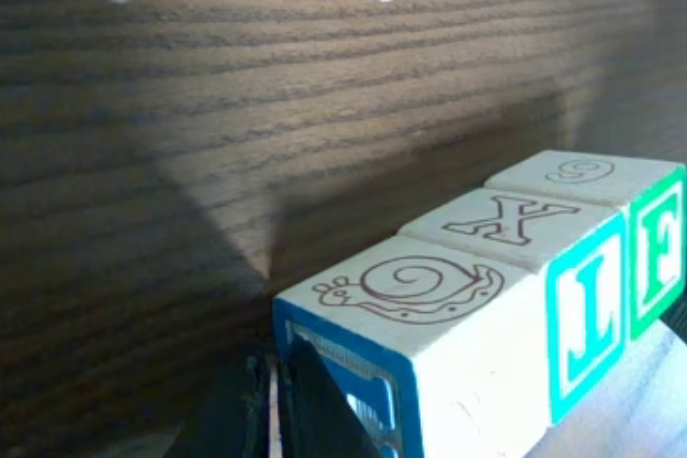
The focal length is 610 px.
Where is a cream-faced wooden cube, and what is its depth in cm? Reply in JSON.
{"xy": [417, 316], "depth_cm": 8.5}
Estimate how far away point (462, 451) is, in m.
0.084
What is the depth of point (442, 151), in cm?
12.4
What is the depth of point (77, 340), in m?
0.080
